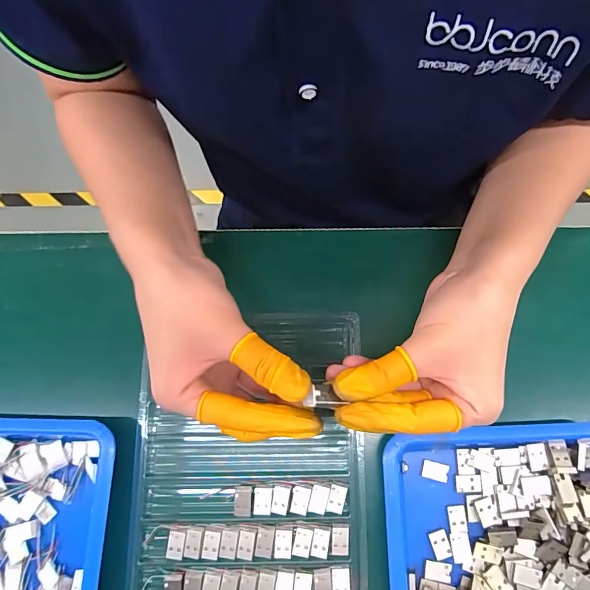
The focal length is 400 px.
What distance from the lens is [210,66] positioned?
0.827 ft

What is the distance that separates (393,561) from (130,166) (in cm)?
31.7

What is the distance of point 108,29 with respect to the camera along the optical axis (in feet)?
0.880

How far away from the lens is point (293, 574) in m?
0.254

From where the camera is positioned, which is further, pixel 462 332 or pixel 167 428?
pixel 167 428

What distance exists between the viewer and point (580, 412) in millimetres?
271

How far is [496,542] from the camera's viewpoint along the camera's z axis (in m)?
0.239

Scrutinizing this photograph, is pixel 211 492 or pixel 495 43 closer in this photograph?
pixel 495 43

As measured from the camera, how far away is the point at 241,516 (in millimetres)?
269

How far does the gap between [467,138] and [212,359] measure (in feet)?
0.711

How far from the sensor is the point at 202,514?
27.3cm

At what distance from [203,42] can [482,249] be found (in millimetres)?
193

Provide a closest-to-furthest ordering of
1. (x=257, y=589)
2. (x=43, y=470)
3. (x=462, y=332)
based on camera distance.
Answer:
(x=462, y=332), (x=257, y=589), (x=43, y=470)

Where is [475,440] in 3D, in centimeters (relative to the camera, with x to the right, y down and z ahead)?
(13.2, 10.6, 26.6)

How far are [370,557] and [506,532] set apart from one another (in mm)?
95

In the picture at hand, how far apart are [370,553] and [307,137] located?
29.0cm

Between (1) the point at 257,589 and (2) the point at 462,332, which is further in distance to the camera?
(1) the point at 257,589

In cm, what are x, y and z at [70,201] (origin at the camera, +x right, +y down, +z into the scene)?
(-63.8, -25.8, 125.8)

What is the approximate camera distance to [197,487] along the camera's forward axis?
27.8cm

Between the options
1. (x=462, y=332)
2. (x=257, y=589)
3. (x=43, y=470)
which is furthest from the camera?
(x=43, y=470)

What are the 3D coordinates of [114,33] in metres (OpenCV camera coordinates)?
(-0.106, -0.155, 0.271)

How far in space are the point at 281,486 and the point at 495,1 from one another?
0.299 metres

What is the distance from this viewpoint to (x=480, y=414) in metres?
0.193
